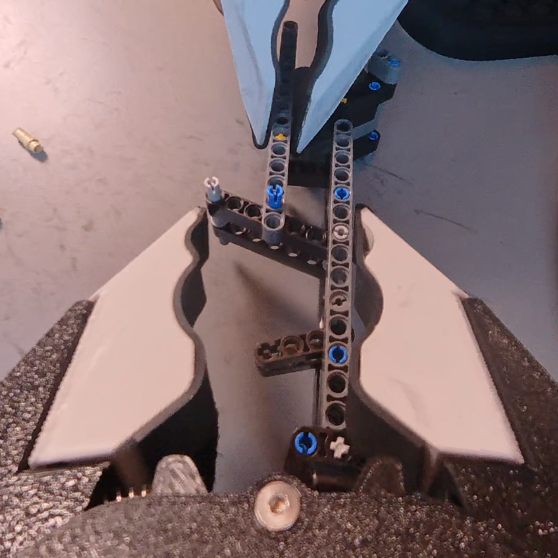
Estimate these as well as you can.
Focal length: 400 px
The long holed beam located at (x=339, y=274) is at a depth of 129 mm.
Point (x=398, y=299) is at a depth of 94 mm.
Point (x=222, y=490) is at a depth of 159 mm.
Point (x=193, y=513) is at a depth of 53 mm.
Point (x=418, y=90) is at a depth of 226 mm.
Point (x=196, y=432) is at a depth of 75 mm.
